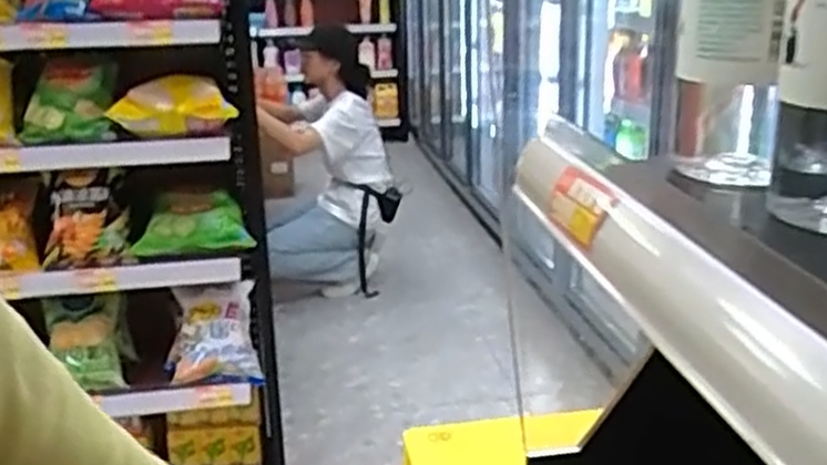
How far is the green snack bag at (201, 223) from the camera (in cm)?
160.2
